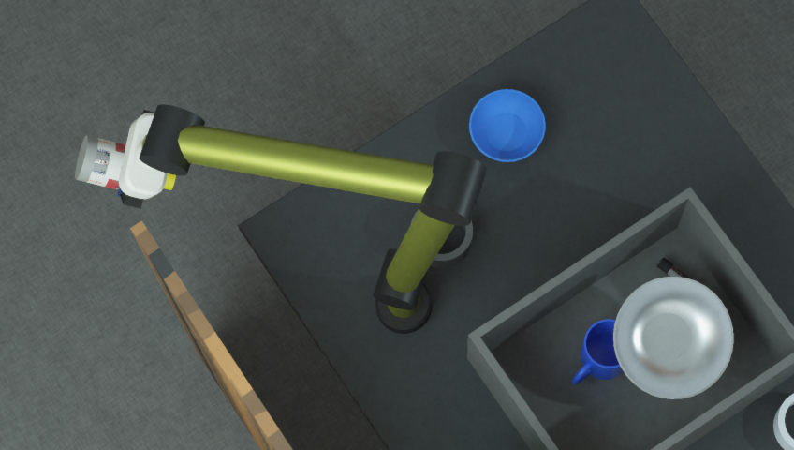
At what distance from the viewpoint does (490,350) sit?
3395 mm

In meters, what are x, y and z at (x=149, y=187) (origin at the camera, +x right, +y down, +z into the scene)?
(-0.331, -0.049, 2.971)

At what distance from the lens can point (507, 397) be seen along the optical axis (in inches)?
128.91

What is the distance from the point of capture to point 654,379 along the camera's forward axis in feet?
10.863

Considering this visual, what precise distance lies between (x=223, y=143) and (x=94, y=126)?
1.423 metres

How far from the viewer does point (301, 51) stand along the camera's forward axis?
4209mm

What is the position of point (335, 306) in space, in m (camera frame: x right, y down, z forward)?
(-0.095, 0.125, 3.443)

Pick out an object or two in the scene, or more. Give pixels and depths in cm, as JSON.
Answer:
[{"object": "mug", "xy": [598, 353], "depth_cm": 340.6}]

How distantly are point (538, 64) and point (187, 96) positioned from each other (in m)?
0.901

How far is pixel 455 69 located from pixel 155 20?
579 mm

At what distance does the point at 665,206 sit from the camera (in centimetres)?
329.6

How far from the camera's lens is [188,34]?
166.28 inches

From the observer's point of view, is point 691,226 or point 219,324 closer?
point 691,226

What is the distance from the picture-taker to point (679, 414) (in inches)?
133.16

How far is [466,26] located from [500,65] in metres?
0.685

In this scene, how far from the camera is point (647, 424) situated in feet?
11.088

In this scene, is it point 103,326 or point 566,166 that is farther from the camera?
point 103,326

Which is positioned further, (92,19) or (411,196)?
(92,19)
